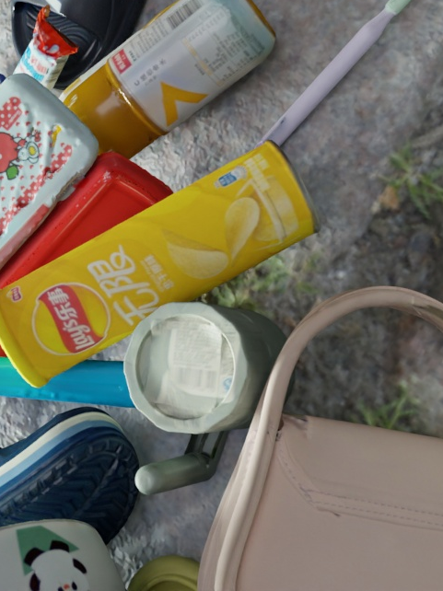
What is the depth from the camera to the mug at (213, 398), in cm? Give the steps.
Edges: (195, 301), (195, 484)
Physical size across the line of sight ~ 11.6 cm
Size in the image = 484 - 301 = 183 px
Focal length ~ 850 px
Distance from the camera = focal length * physical size / size in the image = 850 * 11.6 / 183 = 53.9 cm
